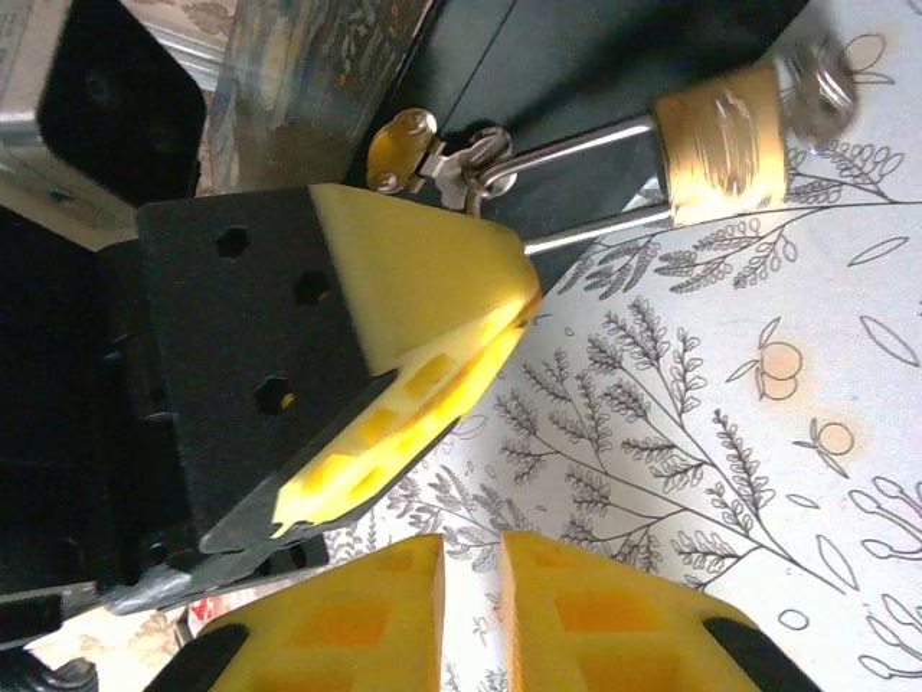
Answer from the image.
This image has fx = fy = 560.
> Describe the move, relative to the hand, that would put the fingertips at the small brass padlock at <721, 137>. Use millimetres. Positive means right and up and forward.
(+51, +62, +50)
